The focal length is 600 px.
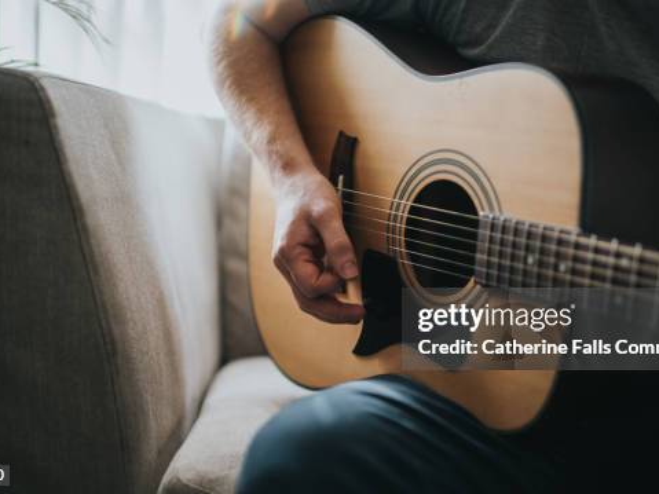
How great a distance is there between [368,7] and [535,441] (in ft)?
2.24

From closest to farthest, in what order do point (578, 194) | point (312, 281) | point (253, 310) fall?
1. point (578, 194)
2. point (312, 281)
3. point (253, 310)

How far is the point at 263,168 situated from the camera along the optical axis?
98 cm

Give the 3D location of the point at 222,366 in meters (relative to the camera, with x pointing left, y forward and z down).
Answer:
(0.23, 1.27, 0.25)

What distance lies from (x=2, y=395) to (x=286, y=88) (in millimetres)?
630

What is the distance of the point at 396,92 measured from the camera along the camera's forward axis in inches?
31.8

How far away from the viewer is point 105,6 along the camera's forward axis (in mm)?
1446

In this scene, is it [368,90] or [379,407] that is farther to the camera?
[368,90]

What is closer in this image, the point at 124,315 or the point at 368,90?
the point at 124,315

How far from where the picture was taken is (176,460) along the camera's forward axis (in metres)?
0.78

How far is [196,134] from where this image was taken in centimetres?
122

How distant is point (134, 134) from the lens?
859mm

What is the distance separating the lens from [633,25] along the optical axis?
708 millimetres

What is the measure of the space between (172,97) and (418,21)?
32.3 inches

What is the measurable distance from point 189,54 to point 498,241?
47.5 inches

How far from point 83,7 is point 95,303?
3.35 ft

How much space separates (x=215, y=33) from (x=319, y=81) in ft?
0.96

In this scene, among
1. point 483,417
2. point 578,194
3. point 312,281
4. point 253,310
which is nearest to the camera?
point 578,194

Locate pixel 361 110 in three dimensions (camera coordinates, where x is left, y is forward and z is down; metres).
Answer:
(-0.05, 0.86, -0.20)

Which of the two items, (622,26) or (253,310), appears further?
(253,310)

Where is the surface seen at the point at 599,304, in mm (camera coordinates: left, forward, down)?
(-235, 521, 50)

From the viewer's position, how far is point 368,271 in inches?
33.5

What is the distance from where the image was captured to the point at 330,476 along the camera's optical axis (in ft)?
1.83
